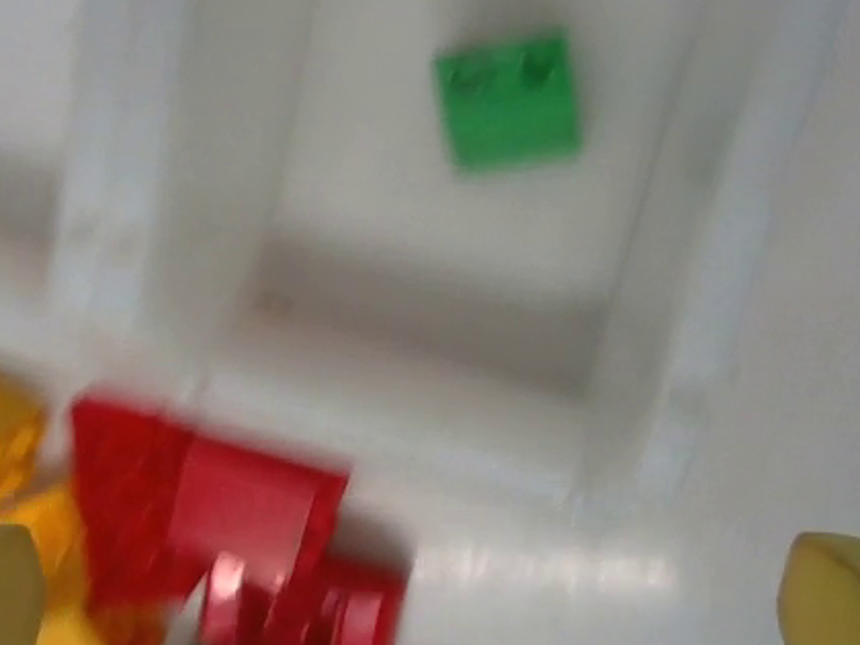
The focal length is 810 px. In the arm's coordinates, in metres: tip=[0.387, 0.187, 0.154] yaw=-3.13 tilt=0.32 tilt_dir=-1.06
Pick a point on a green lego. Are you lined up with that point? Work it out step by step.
Green lego: at (504, 95)
Going straight down, the gripper lands at: (491, 310)
Gap right in the picture ≈ 0.004 m
Gap up in the picture ≈ 0.058 m
Picture right, in the arm's axes = (cos(yaw), sin(yaw)) = (cos(-3.13), sin(-3.13)) = (-1.000, -0.012)
Picture up, in the arm's axes = (-sin(yaw), cos(yaw)) = (0.012, -1.000)
Move = gap right × picture right + gap up × picture up = 0.004 × (-1.000, -0.012) + 0.058 × (0.012, -1.000) = (-0.003, -0.058) m
Target = tip + move = (0.387, 0.187) + (-0.003, -0.058) = (0.384, 0.129) m
Distance to move = √((-0.003)² + (-0.058)²) = 0.058 m
Lined up (within 0.02 m)? 0.058 ≥ 0.02, so no
